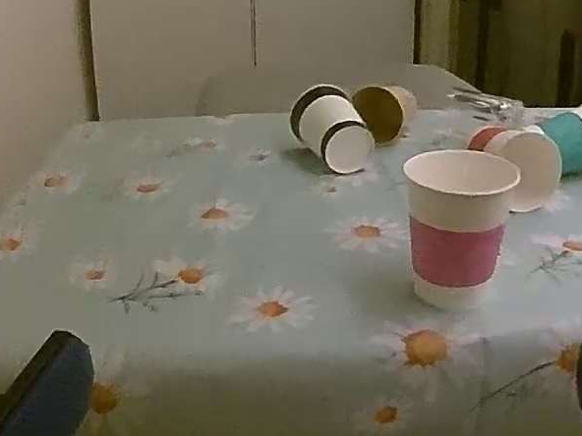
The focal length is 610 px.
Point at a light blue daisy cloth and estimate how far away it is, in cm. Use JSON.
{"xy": [272, 368], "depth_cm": 34.5}
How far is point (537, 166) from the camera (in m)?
0.527
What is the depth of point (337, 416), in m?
0.355
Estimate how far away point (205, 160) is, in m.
0.657
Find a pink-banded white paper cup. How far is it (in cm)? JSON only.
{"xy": [463, 253], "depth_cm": 37.0}
